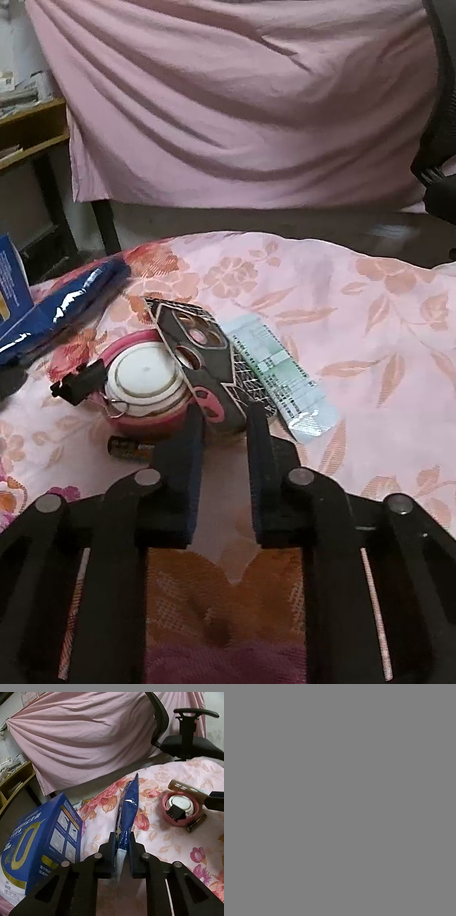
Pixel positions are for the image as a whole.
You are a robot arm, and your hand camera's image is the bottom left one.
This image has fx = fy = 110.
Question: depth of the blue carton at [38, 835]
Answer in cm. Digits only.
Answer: 8.1

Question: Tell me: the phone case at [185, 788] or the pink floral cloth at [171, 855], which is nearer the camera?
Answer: pink floral cloth

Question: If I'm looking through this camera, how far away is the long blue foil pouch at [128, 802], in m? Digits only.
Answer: 0.127

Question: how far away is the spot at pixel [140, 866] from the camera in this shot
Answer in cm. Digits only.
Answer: 6.3

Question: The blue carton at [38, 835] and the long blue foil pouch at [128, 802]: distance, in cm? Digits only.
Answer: 10.6

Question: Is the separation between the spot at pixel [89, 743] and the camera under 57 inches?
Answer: Yes

